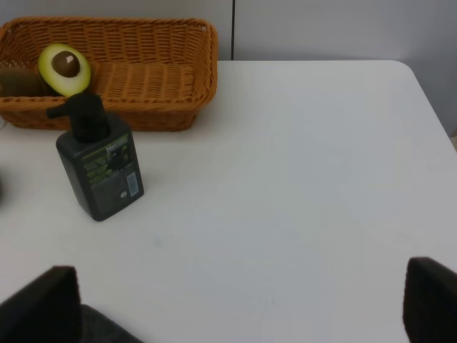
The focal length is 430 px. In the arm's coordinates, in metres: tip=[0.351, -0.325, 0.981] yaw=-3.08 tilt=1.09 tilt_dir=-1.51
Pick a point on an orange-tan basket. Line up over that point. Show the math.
Orange-tan basket: at (157, 114)
Going straight down, the gripper lands: below the image
Offset right in the image ≈ -0.087 m
Offset up in the image ≈ 0.333 m
Image right, in the arm's axes = (cos(yaw), sin(yaw)) = (cos(-3.08), sin(-3.08)) = (-0.998, -0.062)
Image up, in the arm's axes = (-sin(yaw), cos(yaw)) = (0.062, -0.998)
Move = offset right · image right + offset up · image up = -0.087 · (-0.998, -0.062) + 0.333 · (0.062, -0.998) = (0.107, -0.327) m
New position = tip + move = (0.351, -0.325) + (0.107, -0.327) = (0.458, -0.652) m
Length of the move = √(0.107² + (-0.327)²) = 0.344 m
Lined up before the move (within 0.02 m)? 0.344 ≥ 0.02, so no
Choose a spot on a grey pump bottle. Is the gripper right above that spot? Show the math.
Grey pump bottle: at (101, 167)
Going straight down, the gripper lands: below the image
Offset right in the image ≈ -0.123 m
Offset up in the image ≈ 0.215 m
Image right, in the arm's axes = (cos(yaw), sin(yaw)) = (cos(-3.08), sin(-3.08)) = (-0.998, -0.062)
Image up, in the arm's axes = (-sin(yaw), cos(yaw)) = (0.062, -0.998)
Move = offset right · image right + offset up · image up = -0.123 · (-0.998, -0.062) + 0.215 · (0.062, -0.998) = (0.136, -0.207) m
New position = tip + move = (0.351, -0.325) + (0.136, -0.207) = (0.487, -0.532) m
Length of the move = √(0.136² + (-0.207)²) = 0.248 m
Lined up (within 0.02 m)? 0.248 ≥ 0.02, so no
